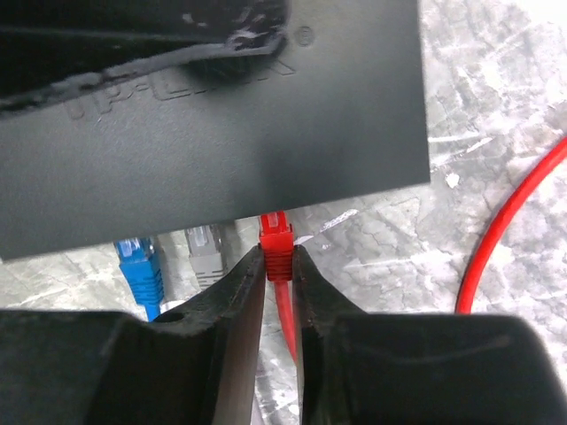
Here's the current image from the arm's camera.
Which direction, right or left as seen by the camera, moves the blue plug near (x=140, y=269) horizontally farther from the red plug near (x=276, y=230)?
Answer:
left
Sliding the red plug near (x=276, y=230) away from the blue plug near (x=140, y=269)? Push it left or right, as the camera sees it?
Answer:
right
